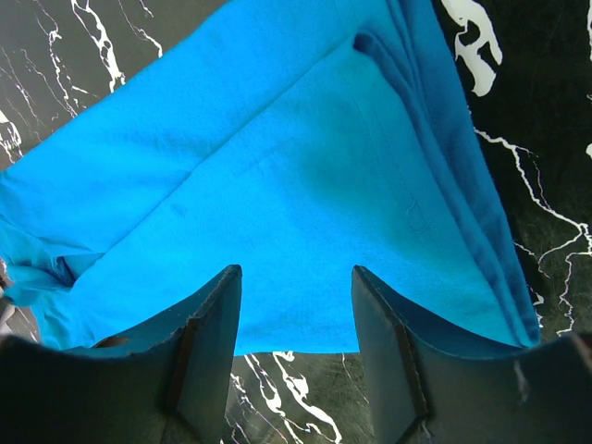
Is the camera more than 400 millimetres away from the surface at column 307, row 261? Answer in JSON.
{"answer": false}
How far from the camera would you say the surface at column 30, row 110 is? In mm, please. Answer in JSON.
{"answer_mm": 304}
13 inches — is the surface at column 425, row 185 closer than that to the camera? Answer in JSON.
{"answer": true}
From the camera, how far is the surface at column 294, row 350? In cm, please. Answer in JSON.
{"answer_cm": 23.8}
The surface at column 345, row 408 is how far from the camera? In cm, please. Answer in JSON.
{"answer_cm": 25.0}
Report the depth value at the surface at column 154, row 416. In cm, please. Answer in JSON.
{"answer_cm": 6.3}
